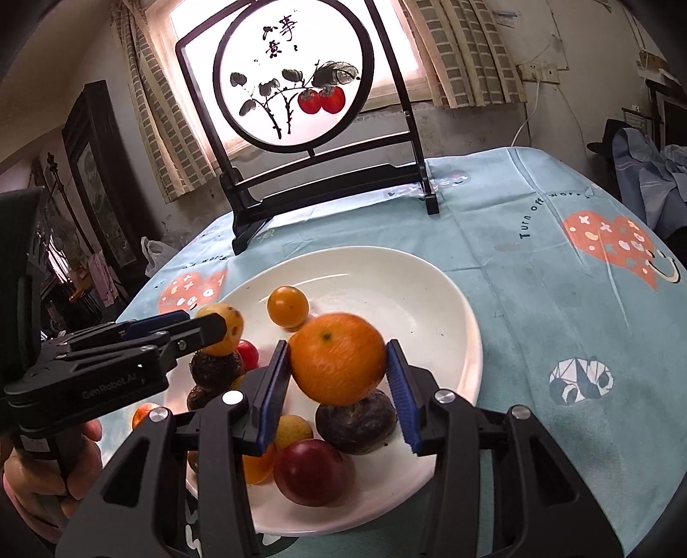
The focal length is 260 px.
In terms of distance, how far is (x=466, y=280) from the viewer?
22.3cm

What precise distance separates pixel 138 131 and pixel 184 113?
1.603 feet

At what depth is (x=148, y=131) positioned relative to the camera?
31.85 inches

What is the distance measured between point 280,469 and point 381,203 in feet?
1.30

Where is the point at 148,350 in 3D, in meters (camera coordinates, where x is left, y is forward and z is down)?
(0.079, 0.086, 0.029)

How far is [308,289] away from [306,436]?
159mm

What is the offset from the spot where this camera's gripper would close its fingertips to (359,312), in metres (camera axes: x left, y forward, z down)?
(-0.016, 0.104, -0.008)

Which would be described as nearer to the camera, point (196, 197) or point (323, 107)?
point (323, 107)

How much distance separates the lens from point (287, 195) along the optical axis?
1.516 ft

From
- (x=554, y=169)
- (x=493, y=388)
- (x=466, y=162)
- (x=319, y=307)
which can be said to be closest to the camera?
(x=493, y=388)

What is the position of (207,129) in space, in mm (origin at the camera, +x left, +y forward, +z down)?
(247, 388, -281)

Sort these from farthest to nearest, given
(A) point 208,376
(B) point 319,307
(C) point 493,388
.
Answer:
(B) point 319,307, (A) point 208,376, (C) point 493,388

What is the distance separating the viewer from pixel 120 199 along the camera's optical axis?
1096 mm

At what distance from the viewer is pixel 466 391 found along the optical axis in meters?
0.12

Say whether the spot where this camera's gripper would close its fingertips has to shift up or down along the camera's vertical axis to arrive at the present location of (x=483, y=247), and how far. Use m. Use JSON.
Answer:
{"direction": "up", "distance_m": 0.070}

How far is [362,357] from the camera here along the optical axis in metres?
0.10

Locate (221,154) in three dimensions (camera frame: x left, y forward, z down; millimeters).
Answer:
(224, 422, -237)

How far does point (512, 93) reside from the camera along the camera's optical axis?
1.815 feet

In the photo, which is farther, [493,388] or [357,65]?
[357,65]

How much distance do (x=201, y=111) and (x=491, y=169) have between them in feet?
1.80

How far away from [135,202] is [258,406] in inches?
68.65

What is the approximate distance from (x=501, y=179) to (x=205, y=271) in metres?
0.53

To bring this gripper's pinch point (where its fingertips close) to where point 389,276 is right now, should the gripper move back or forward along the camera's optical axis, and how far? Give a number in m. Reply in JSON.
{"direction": "forward", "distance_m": 0.108}

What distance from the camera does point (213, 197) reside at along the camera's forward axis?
1.20 metres

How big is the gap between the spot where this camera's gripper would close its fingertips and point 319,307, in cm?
12.6

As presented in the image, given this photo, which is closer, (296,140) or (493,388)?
(493,388)

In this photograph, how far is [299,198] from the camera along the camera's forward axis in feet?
1.50
